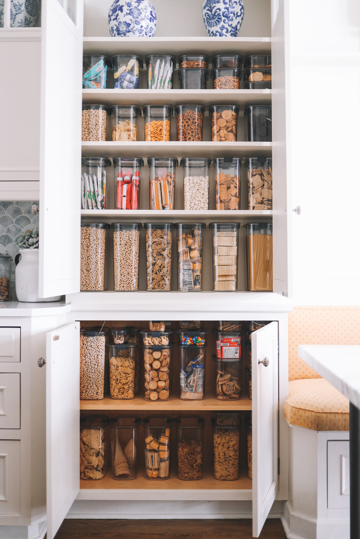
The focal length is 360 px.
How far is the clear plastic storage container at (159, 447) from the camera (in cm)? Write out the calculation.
Opposite edges: (157, 415), (157, 478)
Physical size ≈ 30.8 cm
Size in the image = 478 - 415 = 63 px
Depth = focal length × physical size / size in the image = 360 × 30.8 / 63 = 176.0 cm
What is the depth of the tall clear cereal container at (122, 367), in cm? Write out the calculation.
Opposite edges: (122, 343), (122, 399)
Physical size ≈ 26.8 cm
Size in the image = 399 - 343 = 56 px
Depth = focal length × physical size / size in the image = 360 × 26.8 / 56 = 172.3 cm
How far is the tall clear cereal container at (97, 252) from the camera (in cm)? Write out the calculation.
Opposite edges: (95, 223), (95, 290)
Physical size ≈ 33.8 cm
Size in the image = 290 - 223 = 67 px
Depth = focal length × physical size / size in the image = 360 × 33.8 / 67 = 181.6 cm
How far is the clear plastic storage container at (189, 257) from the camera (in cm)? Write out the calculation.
Opposite edges: (189, 223), (189, 290)
Physical size ≈ 33.2 cm
Size in the image = 290 - 223 = 67 px
Depth = focal length × physical size / size in the image = 360 × 33.2 / 67 = 178.4 cm
